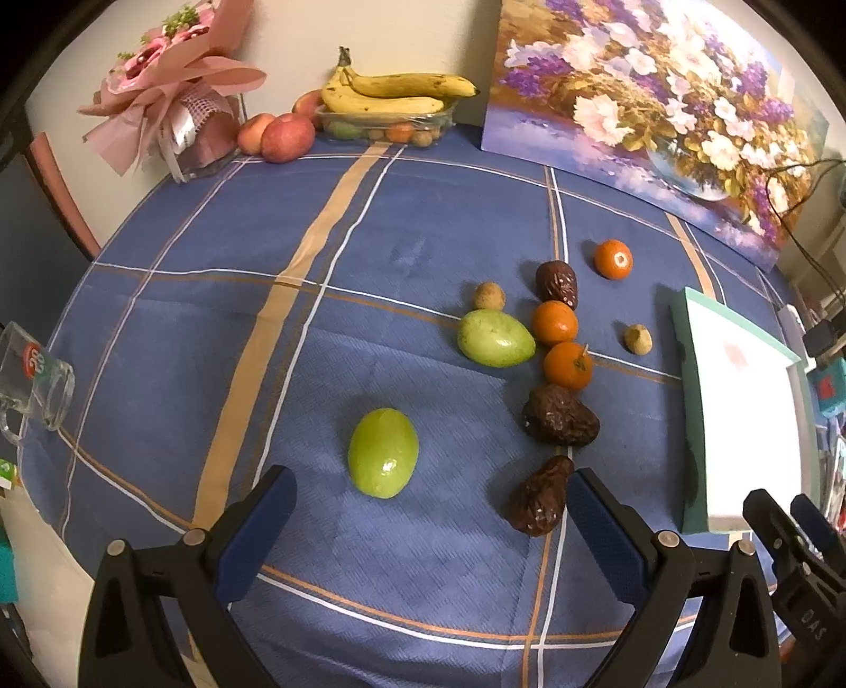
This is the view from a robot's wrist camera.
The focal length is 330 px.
In a copy of this image mirrored top-to-bottom, is the green fruit at (383, 445) to the left or right of the pale nut-like fruit at (638, 340)? Answer: Left.
To move the pale nut-like fruit at (638, 340) toward the middle of the image, do I slide it left or right? Answer: Left.
